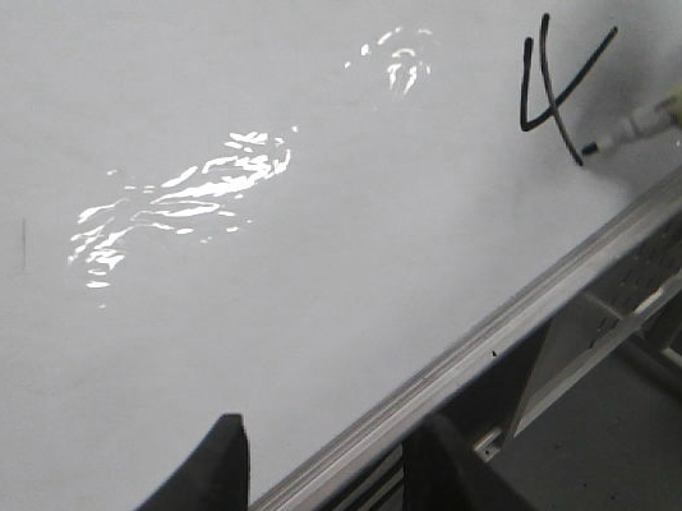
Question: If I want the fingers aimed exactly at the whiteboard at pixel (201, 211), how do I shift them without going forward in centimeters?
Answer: left by 4.4 and up by 1.7

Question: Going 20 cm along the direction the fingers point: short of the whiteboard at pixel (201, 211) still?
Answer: Nope.

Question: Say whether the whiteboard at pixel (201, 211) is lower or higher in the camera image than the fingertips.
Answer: Higher.

